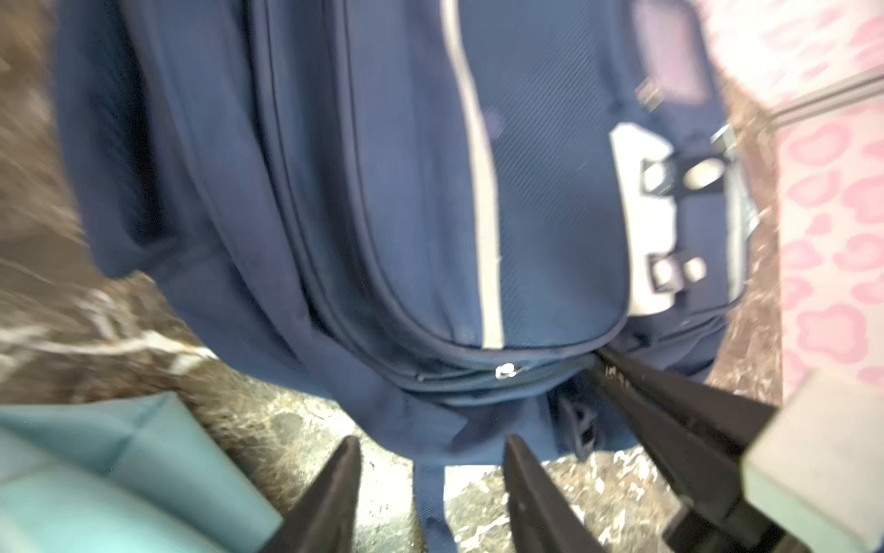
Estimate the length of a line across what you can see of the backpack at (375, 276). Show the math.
Actual size ≈ 36.7 cm
Edges: (109, 276), (747, 276)
Size in pixels = 747 - 109 = 638 px
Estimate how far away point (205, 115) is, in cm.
9.7
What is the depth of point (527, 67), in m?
0.158
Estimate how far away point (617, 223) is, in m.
0.179
